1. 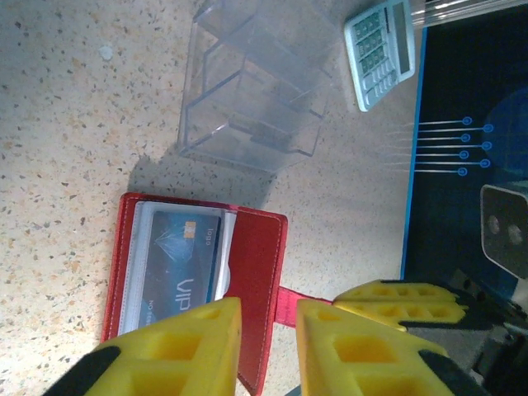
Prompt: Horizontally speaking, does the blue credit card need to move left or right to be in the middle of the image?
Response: Right.

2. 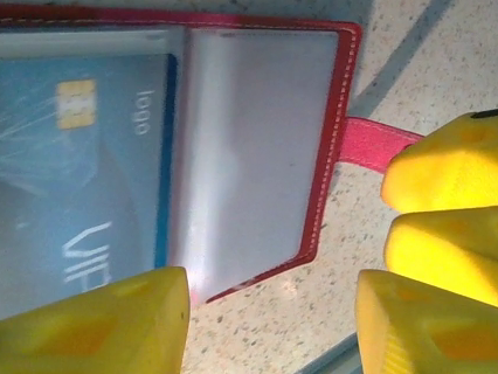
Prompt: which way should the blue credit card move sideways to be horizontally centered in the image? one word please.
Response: Right.

